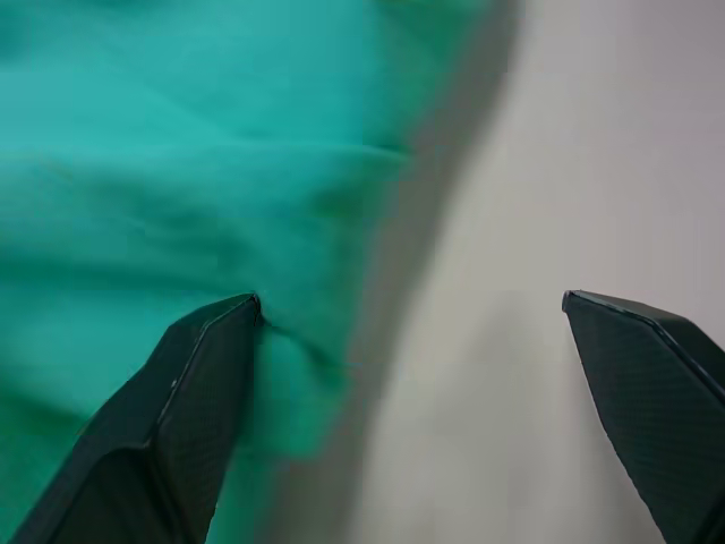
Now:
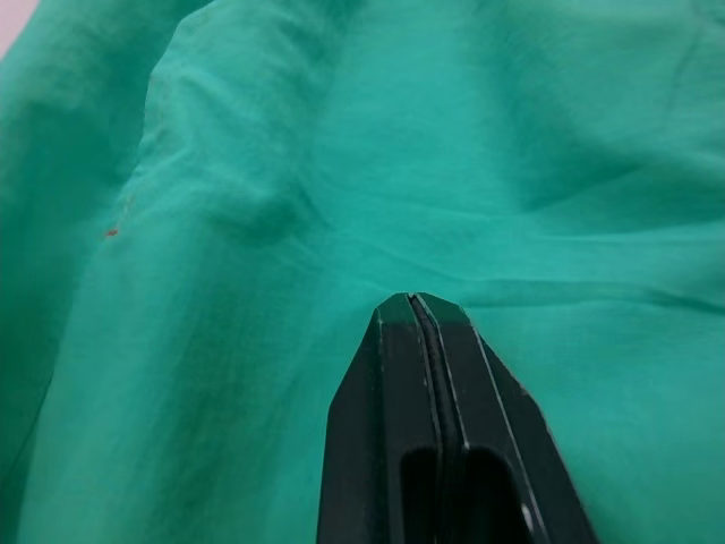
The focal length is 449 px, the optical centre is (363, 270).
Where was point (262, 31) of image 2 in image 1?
out of view
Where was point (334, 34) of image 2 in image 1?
out of view
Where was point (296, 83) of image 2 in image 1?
out of view
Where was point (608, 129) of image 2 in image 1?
out of view
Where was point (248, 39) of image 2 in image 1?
out of view
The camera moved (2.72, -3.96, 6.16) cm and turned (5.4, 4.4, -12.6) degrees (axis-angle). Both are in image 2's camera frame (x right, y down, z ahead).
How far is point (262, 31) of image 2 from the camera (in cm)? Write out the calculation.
In image 1: out of view, so can't triangulate
Estimated depth ~ 12.2 cm
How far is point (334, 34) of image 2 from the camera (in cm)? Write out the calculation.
In image 1: out of view, so can't triangulate
Estimated depth ~ 13.3 cm
